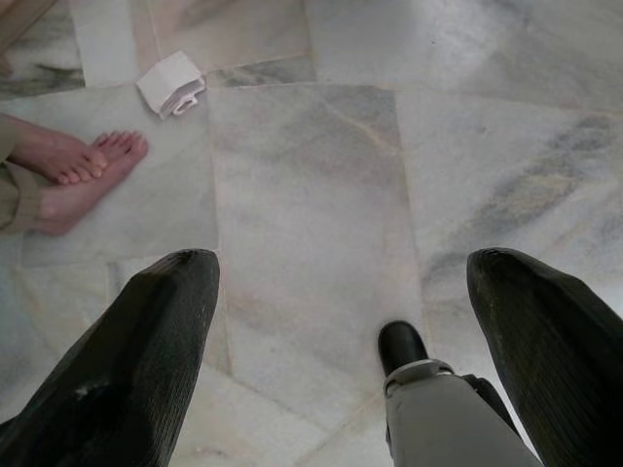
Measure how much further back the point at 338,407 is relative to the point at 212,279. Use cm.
Looks like 53.1 cm.

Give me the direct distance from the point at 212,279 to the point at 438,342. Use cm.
Somewhere around 59.4 cm.

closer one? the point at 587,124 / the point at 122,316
The point at 122,316 is nearer the lens.

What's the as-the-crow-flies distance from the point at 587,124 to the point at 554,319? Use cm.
Looks like 72.2 cm.

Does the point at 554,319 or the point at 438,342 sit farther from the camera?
The point at 438,342, I'd say.

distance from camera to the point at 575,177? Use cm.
63.0 cm, roughly.

